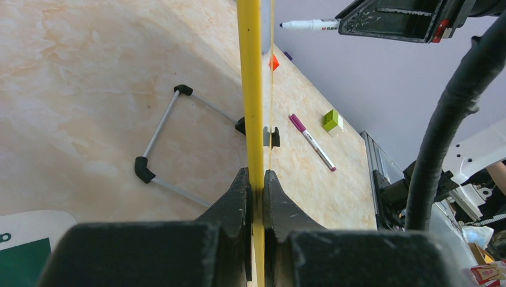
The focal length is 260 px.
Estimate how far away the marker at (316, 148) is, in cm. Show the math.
Real span ≈ 14.2 cm
Opposite edges: (291, 115), (334, 171)
Apparent span = √((334 - 291)² + (171 - 115)²) = 71 px
Distance from the camera = focal length × real span / apparent span = 260 × 14.2 / 71 = 52.0 cm
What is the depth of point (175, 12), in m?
0.45
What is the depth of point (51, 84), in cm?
22.4
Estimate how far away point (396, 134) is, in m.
0.85
